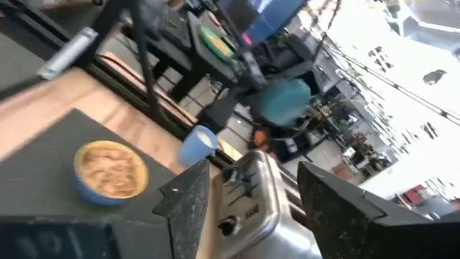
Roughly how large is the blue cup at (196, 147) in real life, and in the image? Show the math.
Real size ≈ 12.7 cm
Opposite edges: (183, 165), (211, 130)
Size in pixels = sqrt((211 - 183)^2 + (165 - 130)^2) = 45 px
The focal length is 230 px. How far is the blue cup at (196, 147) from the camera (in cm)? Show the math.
Distance from the camera = focal length * real size / size in pixels = 230 * 12.7 / 45 = 64.9 cm
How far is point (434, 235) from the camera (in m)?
0.04
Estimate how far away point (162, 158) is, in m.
0.60
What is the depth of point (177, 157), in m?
0.66
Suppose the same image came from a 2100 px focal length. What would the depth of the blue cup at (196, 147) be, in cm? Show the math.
Distance from the camera = focal length * real size / size in pixels = 2100 * 12.7 / 45 = 592.7 cm
